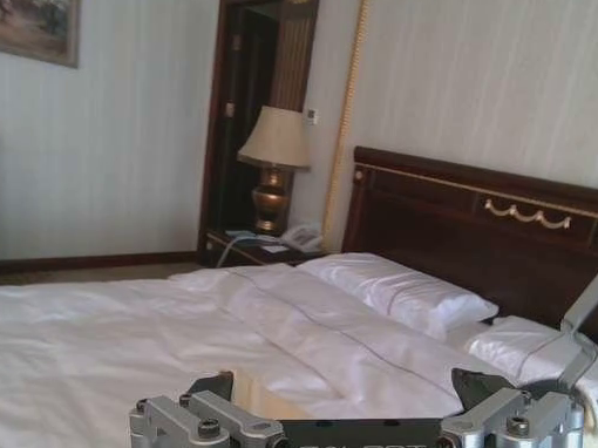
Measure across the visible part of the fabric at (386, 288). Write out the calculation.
Physical span ~ 75.3 cm
Edge pixels: (316, 260), (473, 323)
Span in pixels = sqrt((473 - 316)**2 + (323 - 260)**2) = 169 px
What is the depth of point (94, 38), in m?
3.002
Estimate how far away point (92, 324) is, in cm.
131.5
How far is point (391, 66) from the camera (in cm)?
232.1
